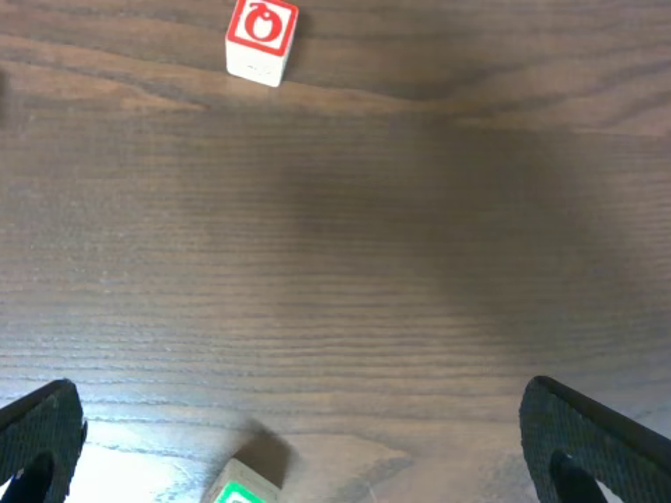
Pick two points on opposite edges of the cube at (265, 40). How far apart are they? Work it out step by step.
Real size ≈ 3.1 cm
Opposite edges: (228, 30), (291, 48)
Apparent size = √((291 − 228)² + (48 − 30)²) = 66 px
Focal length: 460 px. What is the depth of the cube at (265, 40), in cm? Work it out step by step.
Depth = focal length × real size ÷ apparent size = 460 × 3.1 ÷ 66 = 21.6 cm
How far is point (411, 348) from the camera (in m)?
0.24
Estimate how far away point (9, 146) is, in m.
0.23
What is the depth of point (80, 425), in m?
0.10
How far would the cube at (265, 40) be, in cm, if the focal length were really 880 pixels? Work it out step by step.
Depth = focal length × real size ÷ apparent size = 880 × 3.1 ÷ 66 = 41.3 cm
